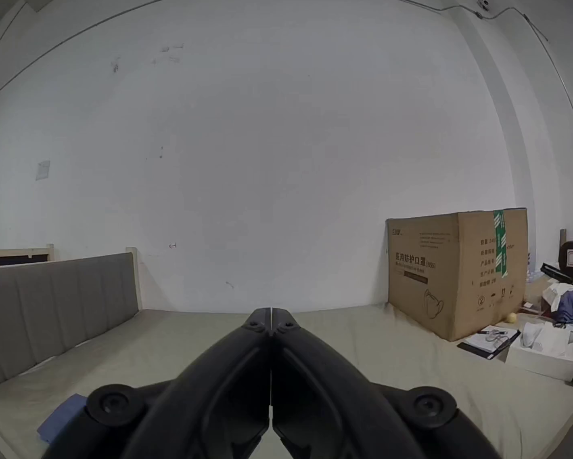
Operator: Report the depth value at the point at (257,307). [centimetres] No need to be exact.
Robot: 125 cm
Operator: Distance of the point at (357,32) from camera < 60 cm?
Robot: no
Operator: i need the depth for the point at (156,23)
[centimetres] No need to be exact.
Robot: 120 cm
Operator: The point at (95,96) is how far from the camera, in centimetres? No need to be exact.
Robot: 118 cm
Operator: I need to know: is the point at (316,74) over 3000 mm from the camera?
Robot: no
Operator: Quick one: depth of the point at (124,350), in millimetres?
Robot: 672 mm
